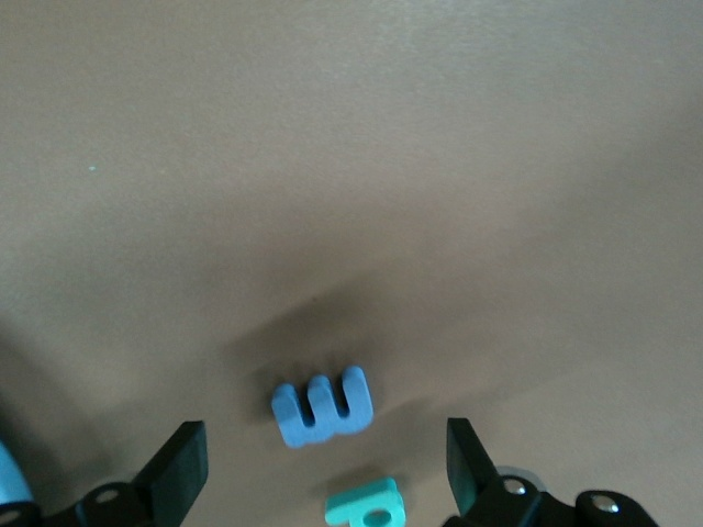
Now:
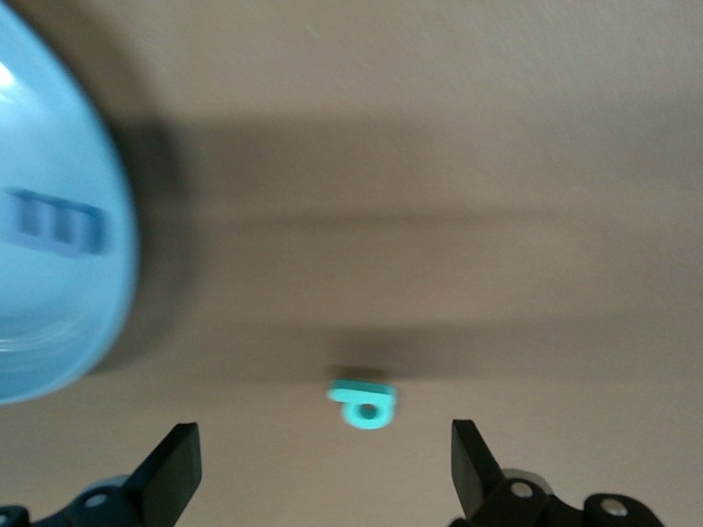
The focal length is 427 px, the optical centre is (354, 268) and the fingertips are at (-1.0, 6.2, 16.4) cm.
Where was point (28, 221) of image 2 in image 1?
out of view
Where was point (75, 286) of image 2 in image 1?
out of view
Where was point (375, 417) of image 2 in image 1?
[388, 521]
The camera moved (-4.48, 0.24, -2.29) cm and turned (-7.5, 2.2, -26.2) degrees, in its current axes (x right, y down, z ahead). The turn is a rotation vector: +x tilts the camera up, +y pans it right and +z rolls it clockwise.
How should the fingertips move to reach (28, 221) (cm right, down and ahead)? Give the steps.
Match in image 1: out of view, so can't triangulate
Depth ≈ 18.1 cm
Right of the camera ≈ -14.0 cm
Down from the camera ≈ -2.0 cm
From the fingertips = (right, down, depth) - fingertips = (-14.0, -2.0, 18.1) - (-1.0, 6.2, 16.4) = (-13.0, -8.2, 1.7) cm
Between the fingers? no
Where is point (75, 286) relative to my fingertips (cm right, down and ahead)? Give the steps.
Match in image 1: out of view, so can't triangulate
Depth ≈ 19.2 cm
Right of the camera ≈ -12.7 cm
Down from the camera ≈ 0.8 cm
From the fingertips = (right, down, depth) - fingertips = (-12.7, 0.8, 19.2) - (-1.0, 6.2, 16.4) = (-11.7, -5.4, 2.8) cm
Between the fingers? no
